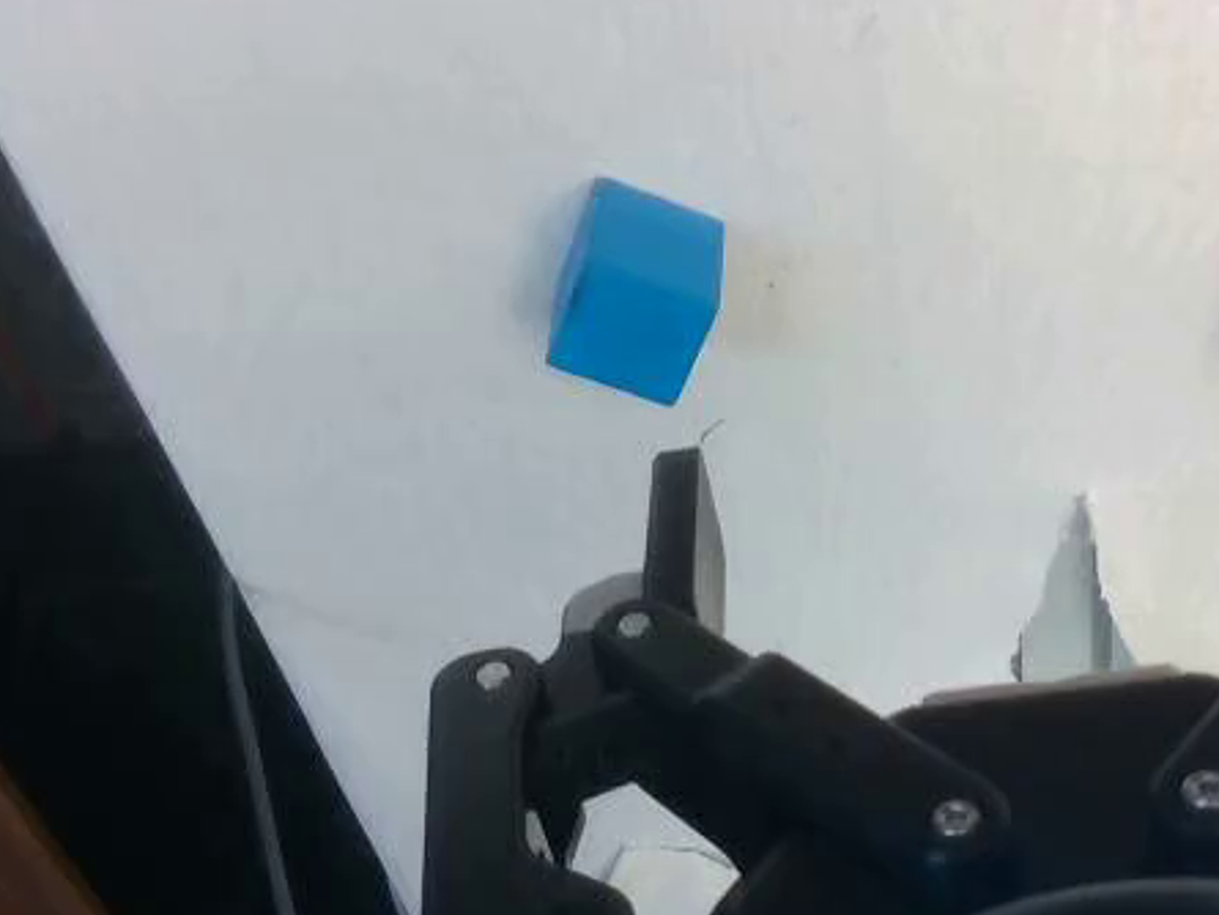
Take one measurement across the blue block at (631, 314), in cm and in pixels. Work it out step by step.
Actual size ~ 6.7 cm
Edge pixels: (607, 385), (669, 204)
Size in the image = sqrt((669 - 607)**2 + (385 - 204)**2) = 191 px
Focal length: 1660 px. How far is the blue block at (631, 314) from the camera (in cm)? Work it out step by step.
Depth = focal length * actual size / size in the image = 1660 * 6.7 / 191 = 58.2 cm
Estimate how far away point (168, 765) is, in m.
1.831
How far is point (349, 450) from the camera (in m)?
0.684
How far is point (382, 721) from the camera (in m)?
0.811
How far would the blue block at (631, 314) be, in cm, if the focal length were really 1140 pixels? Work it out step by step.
Depth = focal length * actual size / size in the image = 1140 * 6.7 / 191 = 40.0 cm
